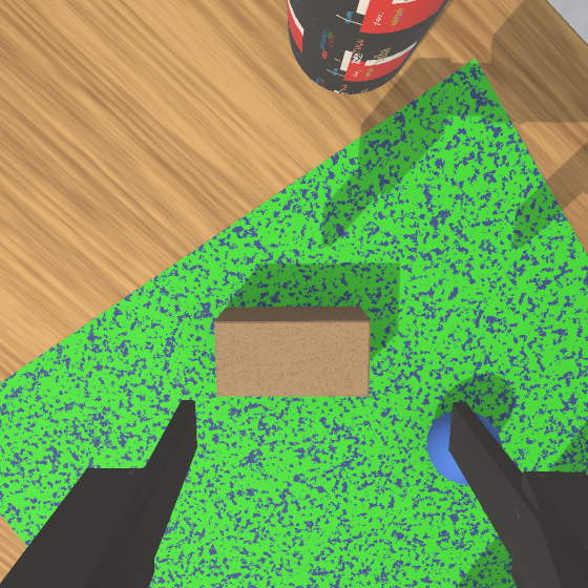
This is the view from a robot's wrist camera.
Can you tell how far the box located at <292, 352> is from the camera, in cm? 23.7
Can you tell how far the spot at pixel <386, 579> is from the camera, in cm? 30.1
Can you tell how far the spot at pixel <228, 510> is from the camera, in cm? 29.4
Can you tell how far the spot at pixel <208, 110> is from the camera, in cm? 25.7
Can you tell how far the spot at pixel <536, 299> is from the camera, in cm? 27.1
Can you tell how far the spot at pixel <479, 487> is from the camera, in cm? 14.6
